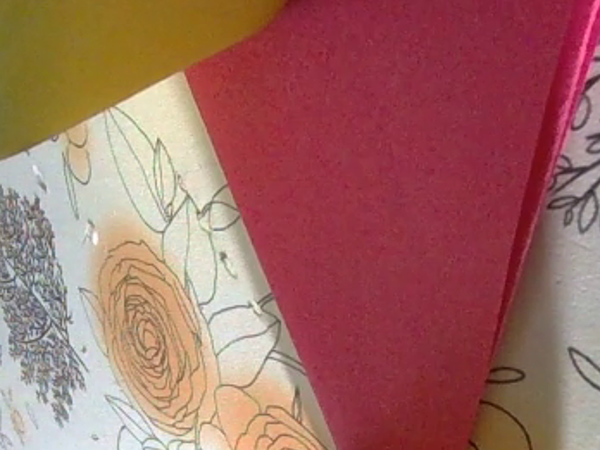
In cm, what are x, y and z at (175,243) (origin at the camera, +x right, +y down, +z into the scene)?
(-2.1, 0.3, 11.4)

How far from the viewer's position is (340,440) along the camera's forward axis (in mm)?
90

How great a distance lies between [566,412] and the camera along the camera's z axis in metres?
0.065

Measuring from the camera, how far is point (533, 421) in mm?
69

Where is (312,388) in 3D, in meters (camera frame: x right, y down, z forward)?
(0.002, 0.023, 0.095)

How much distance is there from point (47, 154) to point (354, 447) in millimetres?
94

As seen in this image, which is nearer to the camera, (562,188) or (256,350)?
(562,188)

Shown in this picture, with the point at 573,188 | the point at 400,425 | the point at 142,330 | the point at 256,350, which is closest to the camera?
the point at 573,188

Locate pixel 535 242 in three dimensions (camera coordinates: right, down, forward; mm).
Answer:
(23, 2, 64)

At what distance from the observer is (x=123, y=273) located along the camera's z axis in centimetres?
13.0

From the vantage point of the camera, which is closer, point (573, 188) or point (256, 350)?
point (573, 188)

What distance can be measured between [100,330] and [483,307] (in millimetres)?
98

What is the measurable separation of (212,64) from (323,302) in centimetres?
3.5

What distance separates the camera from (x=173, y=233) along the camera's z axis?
0.114 meters

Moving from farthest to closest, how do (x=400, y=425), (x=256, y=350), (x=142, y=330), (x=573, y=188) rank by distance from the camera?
(x=142, y=330)
(x=256, y=350)
(x=400, y=425)
(x=573, y=188)

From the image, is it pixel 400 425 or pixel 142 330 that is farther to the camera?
pixel 142 330

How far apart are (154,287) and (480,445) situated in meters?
0.069

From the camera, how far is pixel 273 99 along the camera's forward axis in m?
0.083

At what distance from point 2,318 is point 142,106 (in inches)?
4.30

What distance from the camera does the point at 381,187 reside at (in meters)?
0.073

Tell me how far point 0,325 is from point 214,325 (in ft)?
0.369

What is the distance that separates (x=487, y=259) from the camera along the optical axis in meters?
0.066

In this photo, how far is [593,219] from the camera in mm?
59
